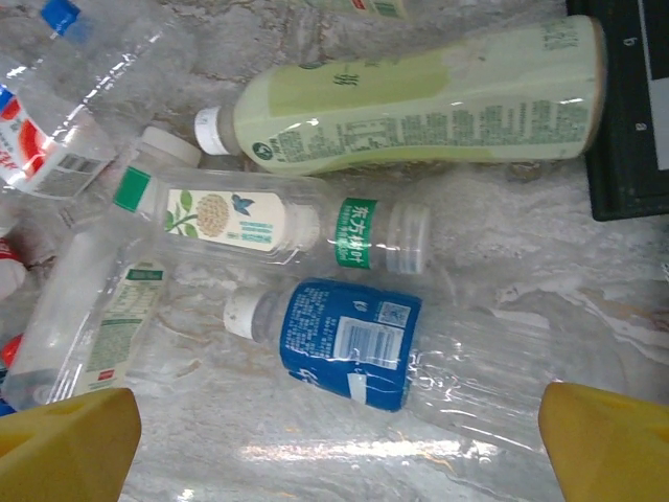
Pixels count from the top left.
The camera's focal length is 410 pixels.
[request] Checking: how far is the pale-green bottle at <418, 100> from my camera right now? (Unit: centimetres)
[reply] 19.6 cm.
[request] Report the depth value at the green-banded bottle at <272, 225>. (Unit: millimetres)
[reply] Approximately 222 mm.
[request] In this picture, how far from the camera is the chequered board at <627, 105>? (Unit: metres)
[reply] That's 0.187 m.
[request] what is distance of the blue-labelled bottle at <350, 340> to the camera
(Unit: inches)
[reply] Around 8.0 in.
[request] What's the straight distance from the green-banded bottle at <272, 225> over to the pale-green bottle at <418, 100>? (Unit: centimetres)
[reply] Somewhere around 9.8 cm.
